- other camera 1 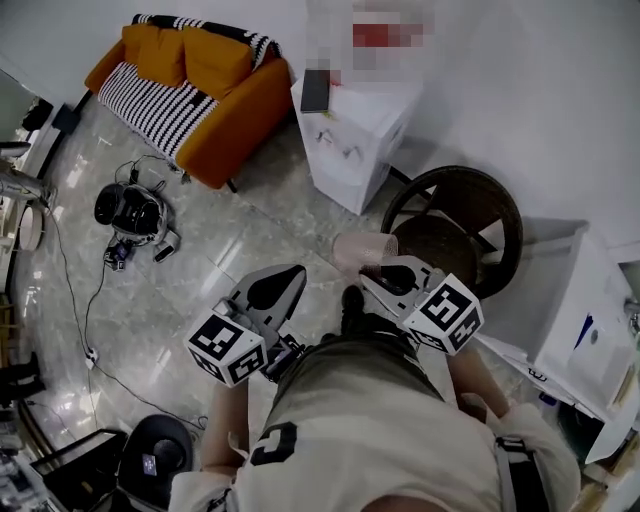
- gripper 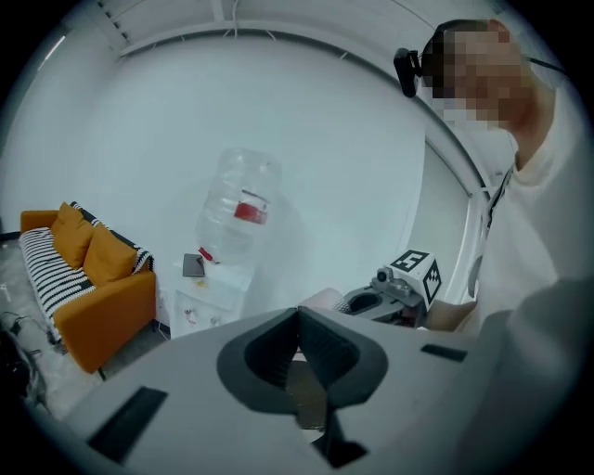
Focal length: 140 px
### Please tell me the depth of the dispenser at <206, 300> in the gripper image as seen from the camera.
About 0.442 m

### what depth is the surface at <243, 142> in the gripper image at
About 0.704 m

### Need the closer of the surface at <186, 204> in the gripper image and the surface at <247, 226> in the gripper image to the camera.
The surface at <247, 226> in the gripper image

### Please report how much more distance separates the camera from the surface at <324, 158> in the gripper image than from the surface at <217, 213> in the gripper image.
About 0.315 m

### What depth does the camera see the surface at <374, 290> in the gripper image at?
About 0.215 m

